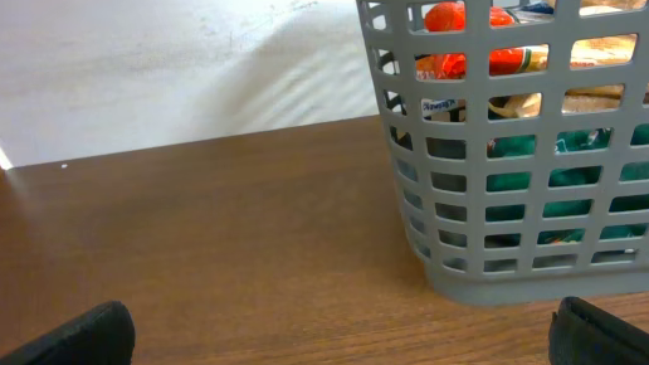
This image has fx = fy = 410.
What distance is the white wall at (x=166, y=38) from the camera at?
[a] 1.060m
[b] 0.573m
b
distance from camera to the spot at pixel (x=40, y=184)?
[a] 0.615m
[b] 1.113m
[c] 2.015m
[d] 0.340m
a
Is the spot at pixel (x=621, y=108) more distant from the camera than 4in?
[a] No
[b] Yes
b
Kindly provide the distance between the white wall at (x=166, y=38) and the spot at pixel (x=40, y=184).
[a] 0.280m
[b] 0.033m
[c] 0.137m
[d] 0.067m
a
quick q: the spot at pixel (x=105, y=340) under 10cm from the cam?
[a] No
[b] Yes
b
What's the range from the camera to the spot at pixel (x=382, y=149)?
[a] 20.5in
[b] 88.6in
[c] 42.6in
a
